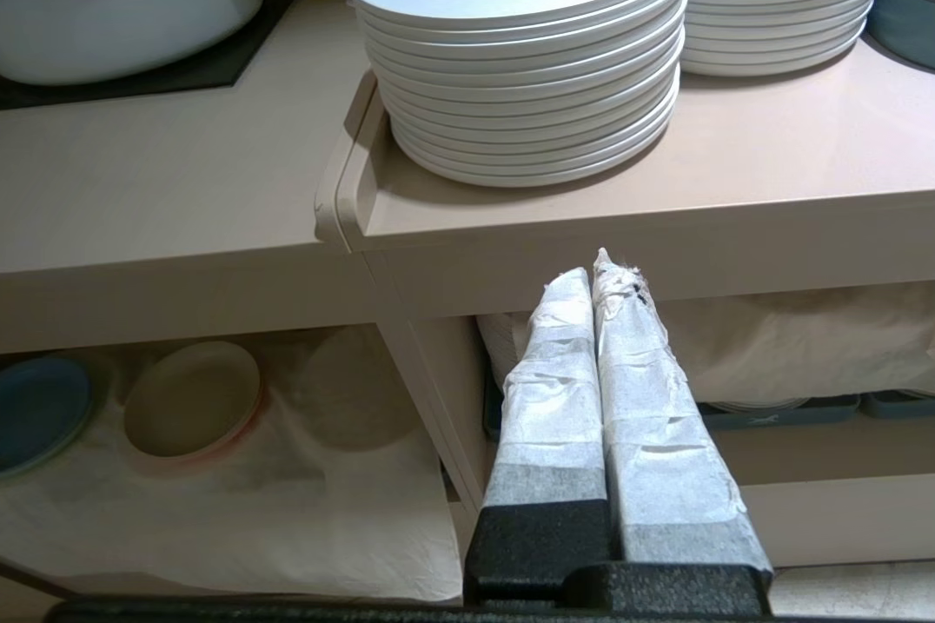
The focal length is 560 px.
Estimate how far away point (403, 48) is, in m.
0.347
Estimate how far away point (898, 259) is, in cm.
42.8
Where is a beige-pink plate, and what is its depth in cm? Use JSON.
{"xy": [192, 397], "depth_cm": 83.2}
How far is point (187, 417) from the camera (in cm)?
81.1
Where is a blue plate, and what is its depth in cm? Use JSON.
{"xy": [29, 414], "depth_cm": 83.8}
